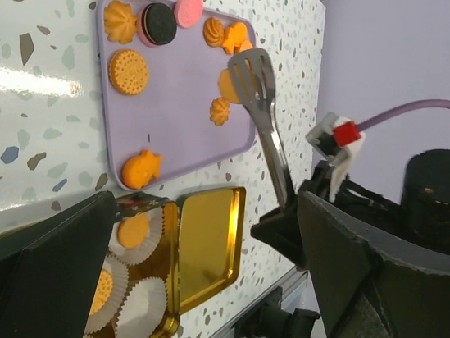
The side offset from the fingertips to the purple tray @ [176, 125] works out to 51 mm left.
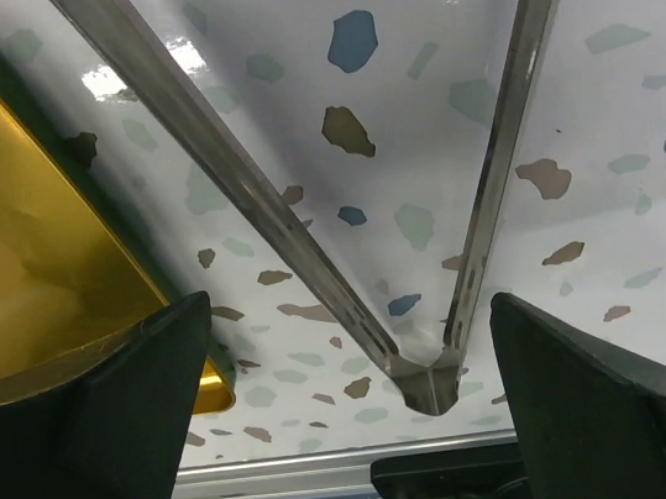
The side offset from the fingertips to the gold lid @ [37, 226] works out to 107 mm left.
